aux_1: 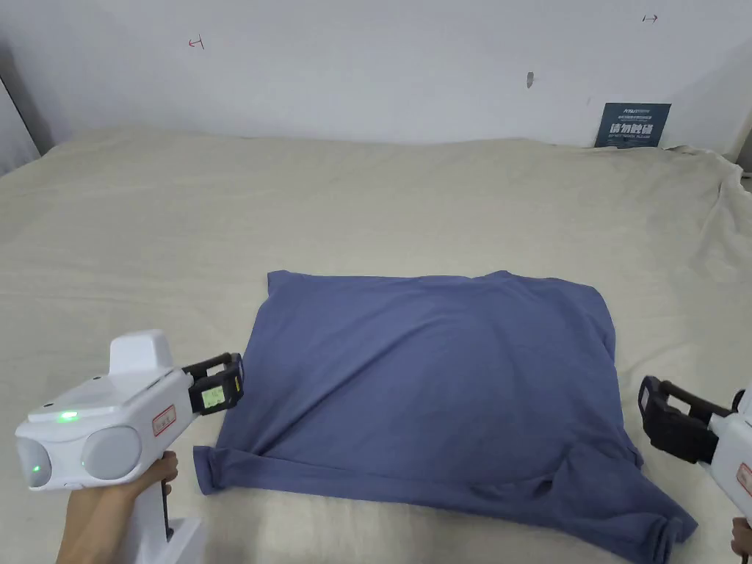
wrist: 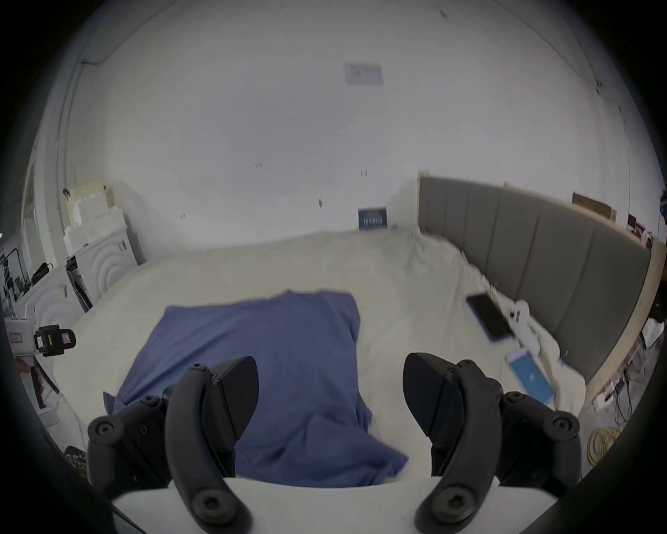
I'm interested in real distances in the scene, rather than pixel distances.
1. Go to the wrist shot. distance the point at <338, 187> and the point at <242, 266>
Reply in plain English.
Estimated: 69.7 cm.
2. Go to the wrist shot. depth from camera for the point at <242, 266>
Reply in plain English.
Estimated at 81.5 cm.
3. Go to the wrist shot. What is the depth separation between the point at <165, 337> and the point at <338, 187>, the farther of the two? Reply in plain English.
Approximately 67.6 cm.
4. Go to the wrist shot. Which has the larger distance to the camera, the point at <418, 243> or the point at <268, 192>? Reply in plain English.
The point at <268, 192> is further away.
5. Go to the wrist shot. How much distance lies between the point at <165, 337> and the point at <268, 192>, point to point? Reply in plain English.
Roughly 94.1 cm in a straight line.
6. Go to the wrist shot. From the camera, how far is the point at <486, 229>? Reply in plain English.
Depth: 51.4 cm.
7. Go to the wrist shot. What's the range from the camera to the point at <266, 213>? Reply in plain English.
About 114.3 cm from the camera.
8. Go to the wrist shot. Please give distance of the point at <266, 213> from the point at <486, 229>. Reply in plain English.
Around 112.5 cm, point to point.
